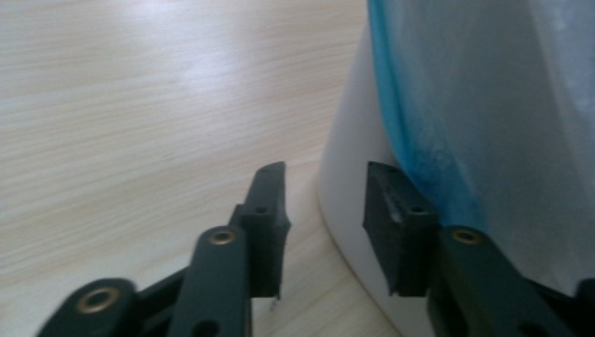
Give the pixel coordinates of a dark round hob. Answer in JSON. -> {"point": null}
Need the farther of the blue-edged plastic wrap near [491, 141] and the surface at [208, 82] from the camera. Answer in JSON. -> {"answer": "surface at [208, 82]"}
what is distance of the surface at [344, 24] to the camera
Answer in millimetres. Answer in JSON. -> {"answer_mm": 334}
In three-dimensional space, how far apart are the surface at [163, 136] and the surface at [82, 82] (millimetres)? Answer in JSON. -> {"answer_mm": 72}
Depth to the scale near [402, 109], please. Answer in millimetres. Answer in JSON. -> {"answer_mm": null}
